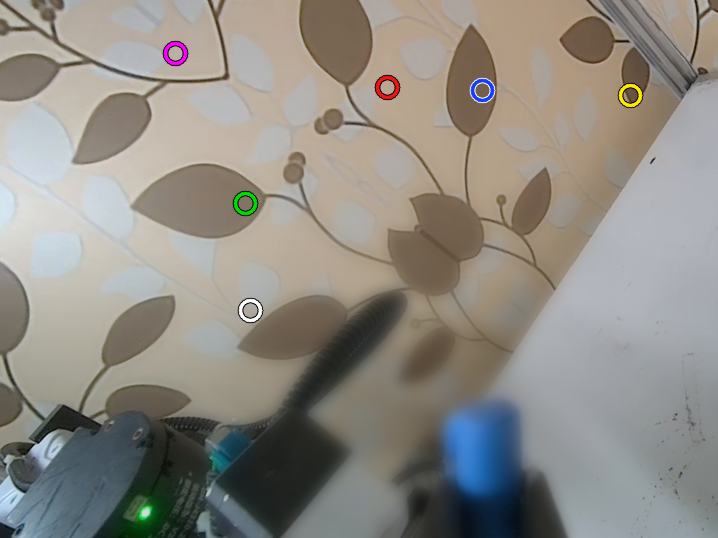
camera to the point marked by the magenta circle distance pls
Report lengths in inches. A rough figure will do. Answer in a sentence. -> The point marked by the magenta circle sits about 26 inches away.
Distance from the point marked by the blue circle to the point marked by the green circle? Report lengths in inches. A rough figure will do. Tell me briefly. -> About 15 inches.
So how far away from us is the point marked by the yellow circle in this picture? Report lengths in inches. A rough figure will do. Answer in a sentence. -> The camera is 27 inches from the point marked by the yellow circle.
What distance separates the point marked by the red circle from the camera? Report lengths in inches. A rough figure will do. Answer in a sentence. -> Its depth is about 27 inches.
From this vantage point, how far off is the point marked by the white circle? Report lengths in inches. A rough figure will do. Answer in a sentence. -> It's about 29 inches away.
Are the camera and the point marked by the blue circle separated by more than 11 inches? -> yes
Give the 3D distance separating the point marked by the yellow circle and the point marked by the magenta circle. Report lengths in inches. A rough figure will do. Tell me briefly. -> About 27 inches.
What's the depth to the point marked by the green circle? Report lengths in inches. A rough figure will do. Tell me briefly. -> Depth: 28 inches.
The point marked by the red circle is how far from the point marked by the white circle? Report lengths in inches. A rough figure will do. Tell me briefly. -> 14 inches or so.
